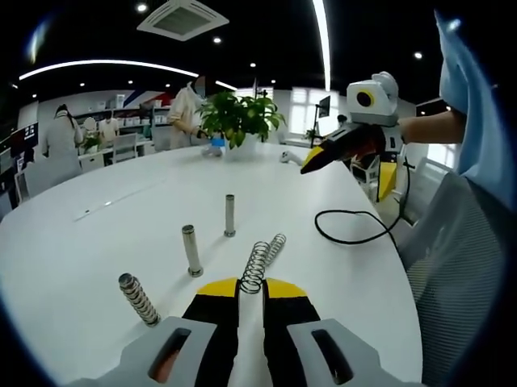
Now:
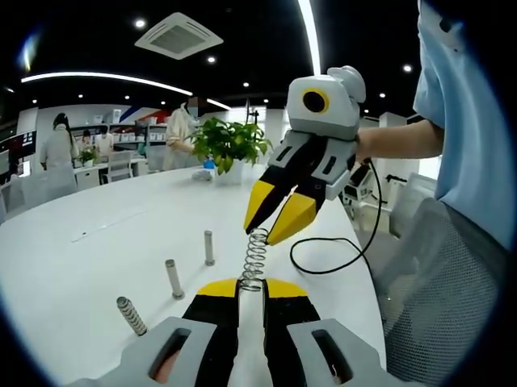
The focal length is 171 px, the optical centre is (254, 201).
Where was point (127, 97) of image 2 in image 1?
[130, 81]
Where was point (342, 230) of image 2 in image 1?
[362, 204]
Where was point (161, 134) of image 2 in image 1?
[166, 116]
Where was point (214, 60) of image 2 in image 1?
[220, 40]
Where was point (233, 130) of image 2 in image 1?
[244, 104]
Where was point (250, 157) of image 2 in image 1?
[263, 132]
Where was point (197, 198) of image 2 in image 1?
[209, 172]
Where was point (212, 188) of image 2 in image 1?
[223, 163]
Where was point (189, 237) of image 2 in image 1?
[204, 208]
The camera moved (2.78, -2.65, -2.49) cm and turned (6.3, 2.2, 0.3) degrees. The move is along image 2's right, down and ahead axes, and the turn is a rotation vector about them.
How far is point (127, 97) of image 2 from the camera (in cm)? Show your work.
Same point in image 1: (130, 81)
Lens distortion: too large to triangulate
Depth ≈ 359.2 cm
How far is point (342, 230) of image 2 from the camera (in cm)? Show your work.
Same point in image 1: (362, 204)
Lens distortion: too large to triangulate
Depth ≈ 40.0 cm
